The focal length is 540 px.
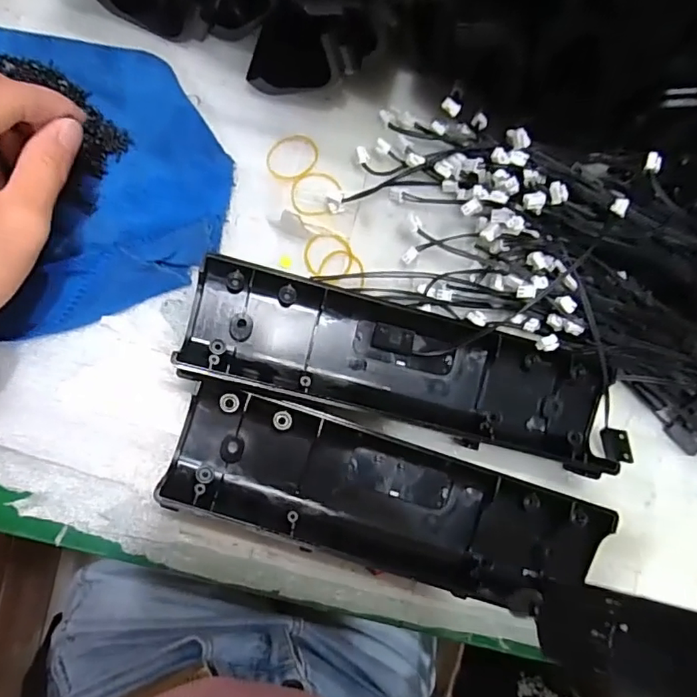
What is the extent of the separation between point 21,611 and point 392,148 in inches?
31.87

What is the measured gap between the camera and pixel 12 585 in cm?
69.5

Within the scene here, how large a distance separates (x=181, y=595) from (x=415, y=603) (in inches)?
9.65

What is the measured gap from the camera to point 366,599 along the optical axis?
0.29m

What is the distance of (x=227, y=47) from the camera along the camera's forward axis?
0.35 m

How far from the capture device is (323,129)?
1.139 feet

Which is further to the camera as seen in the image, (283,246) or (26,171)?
(283,246)

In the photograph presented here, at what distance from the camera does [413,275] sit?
34.2 centimetres

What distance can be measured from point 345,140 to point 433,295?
4.36 inches

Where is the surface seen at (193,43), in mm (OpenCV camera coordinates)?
(-95, -182, 340)

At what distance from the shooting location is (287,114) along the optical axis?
0.34m

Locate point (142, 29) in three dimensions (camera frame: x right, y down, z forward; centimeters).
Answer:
(-12.4, -18.8, 33.4)

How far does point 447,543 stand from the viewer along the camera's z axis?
302 mm

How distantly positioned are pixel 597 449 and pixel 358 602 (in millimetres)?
171

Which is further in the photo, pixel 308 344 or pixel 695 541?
pixel 695 541

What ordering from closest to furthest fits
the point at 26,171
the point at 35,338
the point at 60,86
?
the point at 26,171, the point at 35,338, the point at 60,86

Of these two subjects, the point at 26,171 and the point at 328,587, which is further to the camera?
the point at 328,587

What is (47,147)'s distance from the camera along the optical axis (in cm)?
24.5

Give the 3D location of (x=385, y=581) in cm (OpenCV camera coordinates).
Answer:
(2.1, 13.4, 29.9)

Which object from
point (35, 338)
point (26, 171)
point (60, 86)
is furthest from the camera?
point (60, 86)

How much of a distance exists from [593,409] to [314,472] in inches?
6.94

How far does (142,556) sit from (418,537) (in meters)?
0.15

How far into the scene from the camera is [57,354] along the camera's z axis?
282 millimetres
